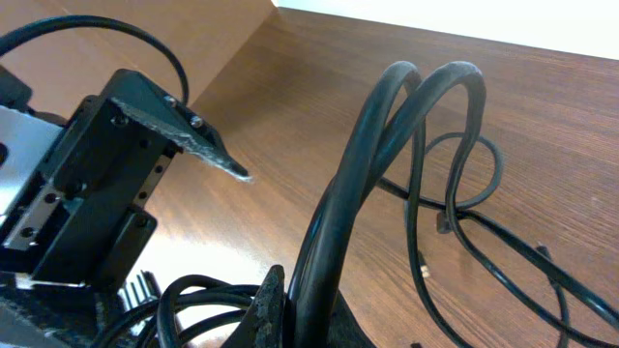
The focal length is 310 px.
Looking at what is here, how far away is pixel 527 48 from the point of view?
1.574 feet

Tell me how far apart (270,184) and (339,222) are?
0.567m

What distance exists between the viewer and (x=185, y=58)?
87.0 centimetres

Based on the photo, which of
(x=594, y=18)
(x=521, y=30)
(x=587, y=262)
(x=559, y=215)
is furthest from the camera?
(x=521, y=30)

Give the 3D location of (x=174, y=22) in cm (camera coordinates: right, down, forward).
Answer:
(-34.6, -39.2, 81.4)

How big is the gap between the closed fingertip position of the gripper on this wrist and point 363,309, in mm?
371

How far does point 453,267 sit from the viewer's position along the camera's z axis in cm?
39.4

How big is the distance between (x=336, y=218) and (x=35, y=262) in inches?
7.52

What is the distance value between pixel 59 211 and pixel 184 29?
79.8cm

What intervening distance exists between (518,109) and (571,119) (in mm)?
61

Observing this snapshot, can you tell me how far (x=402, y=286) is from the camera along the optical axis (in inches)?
16.28

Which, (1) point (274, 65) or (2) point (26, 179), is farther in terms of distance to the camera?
(1) point (274, 65)

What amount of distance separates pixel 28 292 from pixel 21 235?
3.0cm

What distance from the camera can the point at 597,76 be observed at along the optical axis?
41.2 centimetres

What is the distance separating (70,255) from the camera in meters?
0.177

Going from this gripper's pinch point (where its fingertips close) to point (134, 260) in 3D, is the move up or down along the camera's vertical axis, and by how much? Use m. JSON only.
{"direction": "down", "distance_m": 0.022}

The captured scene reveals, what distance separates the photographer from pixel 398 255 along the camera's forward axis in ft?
1.425

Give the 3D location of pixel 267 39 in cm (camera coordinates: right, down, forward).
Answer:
(-11.4, -38.5, 90.2)

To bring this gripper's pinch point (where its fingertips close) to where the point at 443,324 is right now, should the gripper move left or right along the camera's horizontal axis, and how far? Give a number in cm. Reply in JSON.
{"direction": "right", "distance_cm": 16.1}

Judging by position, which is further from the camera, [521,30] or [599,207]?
[521,30]

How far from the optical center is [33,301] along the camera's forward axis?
156 mm

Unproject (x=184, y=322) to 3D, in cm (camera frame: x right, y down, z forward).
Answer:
(-22.5, 27.5, 57.2)

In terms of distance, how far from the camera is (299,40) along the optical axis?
81.4cm

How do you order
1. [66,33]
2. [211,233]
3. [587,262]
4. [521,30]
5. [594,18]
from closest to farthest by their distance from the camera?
[587,262] < [594,18] < [521,30] < [211,233] < [66,33]

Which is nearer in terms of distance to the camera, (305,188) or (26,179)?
(26,179)

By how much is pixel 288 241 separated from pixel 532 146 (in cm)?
38.5

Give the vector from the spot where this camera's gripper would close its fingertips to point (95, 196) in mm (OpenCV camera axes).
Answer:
(-120, -21, 82)
